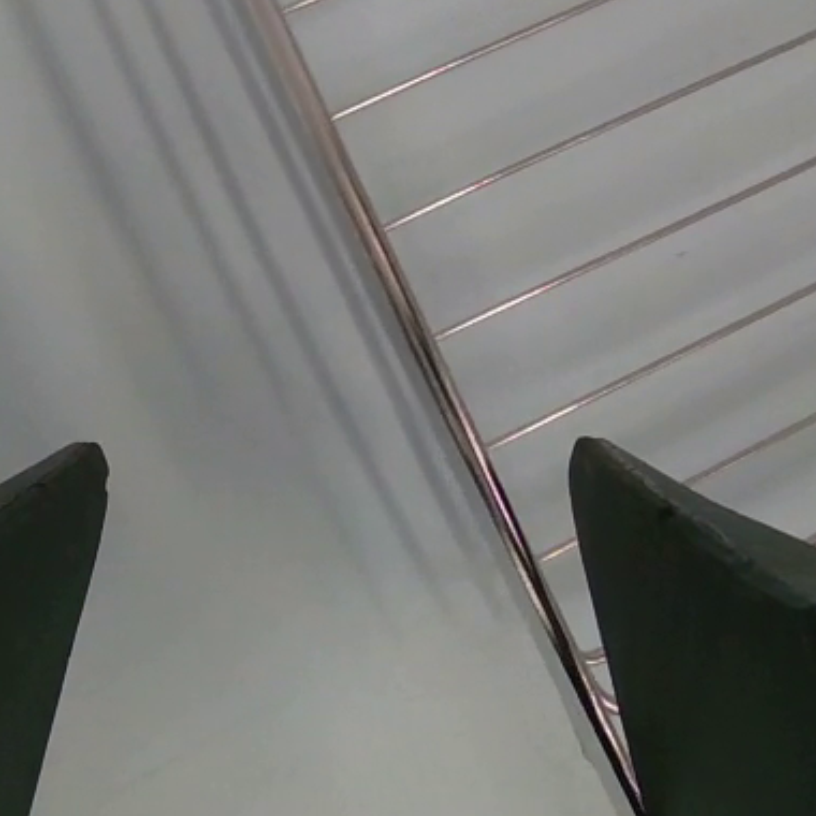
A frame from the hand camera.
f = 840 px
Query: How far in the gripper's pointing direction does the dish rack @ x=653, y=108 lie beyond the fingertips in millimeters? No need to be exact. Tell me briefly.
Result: 123 mm in the pointing direction.
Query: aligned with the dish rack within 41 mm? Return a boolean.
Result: false
